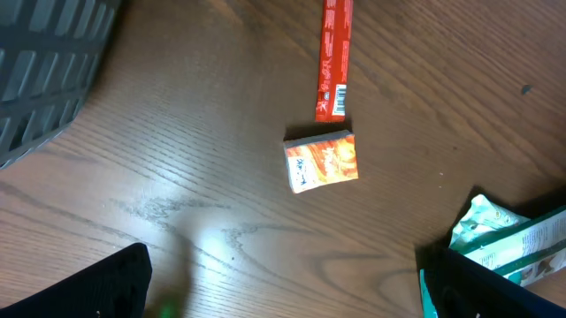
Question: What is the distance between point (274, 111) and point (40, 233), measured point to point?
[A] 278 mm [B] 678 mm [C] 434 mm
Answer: [A] 278 mm

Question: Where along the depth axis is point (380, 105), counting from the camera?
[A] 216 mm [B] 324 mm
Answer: [B] 324 mm

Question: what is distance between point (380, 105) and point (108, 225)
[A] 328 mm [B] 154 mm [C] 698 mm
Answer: [A] 328 mm

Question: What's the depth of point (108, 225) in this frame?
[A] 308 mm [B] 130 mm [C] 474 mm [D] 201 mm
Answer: [A] 308 mm

